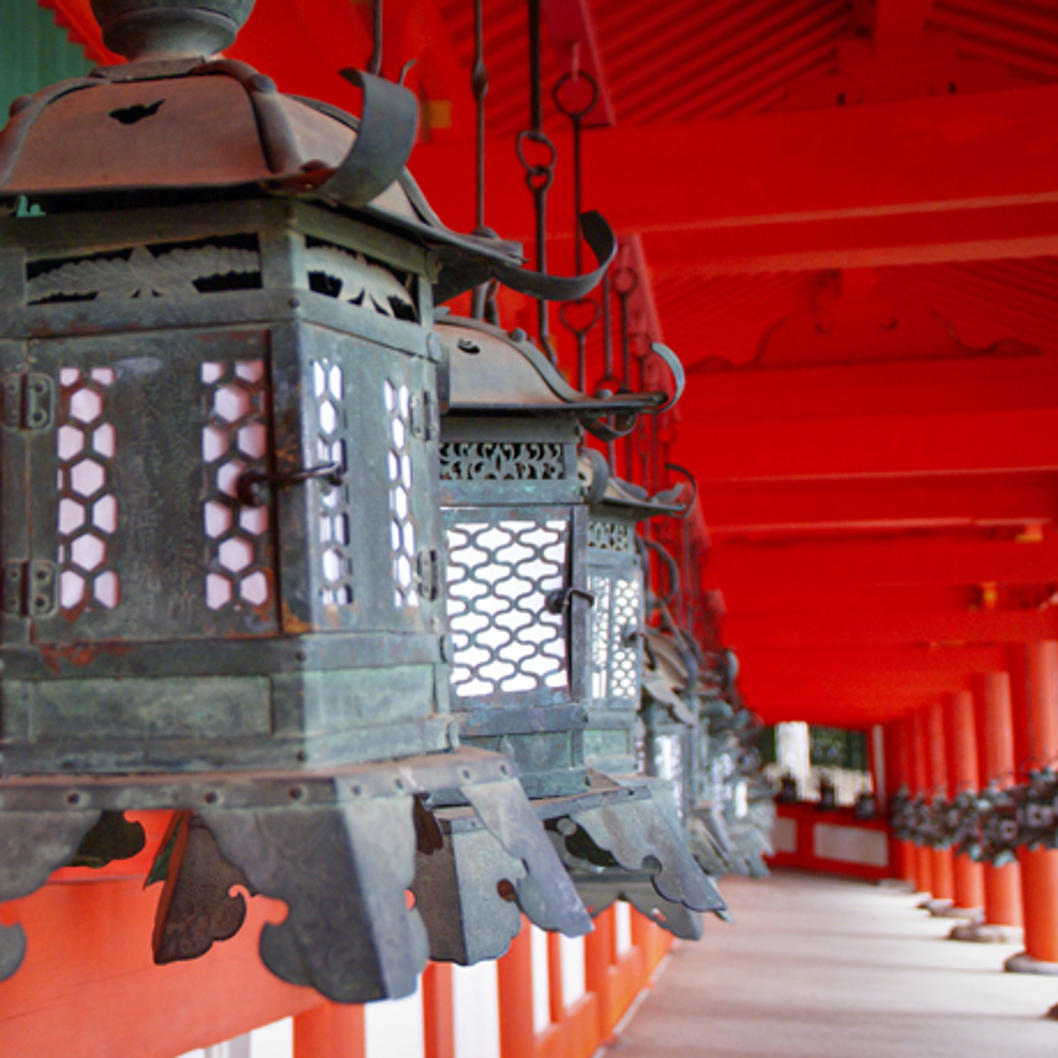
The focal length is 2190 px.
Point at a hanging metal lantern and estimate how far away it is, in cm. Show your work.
Location: (545, 605)
Endpoints: (480, 323), (605, 904)
Span in pixels = √((605 - 480)² + (904 - 323)²) = 594 px
True span ≈ 35.6 cm
Distance from the camera = focal length × true span / span in pixels = 2190 × 35.6 / 594 = 131.3 cm
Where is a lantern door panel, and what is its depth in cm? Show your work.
Location: (155, 487)
Endpoints: (155, 639), (160, 333)
Span in pixels = √((160 - 155)² + (639 - 333)²) = 306 px
True span ≈ 14.0 cm
Distance from the camera = focal length × true span / span in pixels = 2190 × 14.0 / 306 = 100.2 cm
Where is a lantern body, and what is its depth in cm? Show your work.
Location: (180, 496)
Endpoints: (153, 768), (208, 206)
Span in pixels = √((208 - 153)² + (768 - 206)²) = 565 px
True span ≈ 25.9 cm
Distance from the camera = focal length × true span / span in pixels = 2190 × 25.9 / 565 = 100.4 cm
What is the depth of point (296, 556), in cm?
98.5
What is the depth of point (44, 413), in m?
1.004
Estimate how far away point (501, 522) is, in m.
1.314
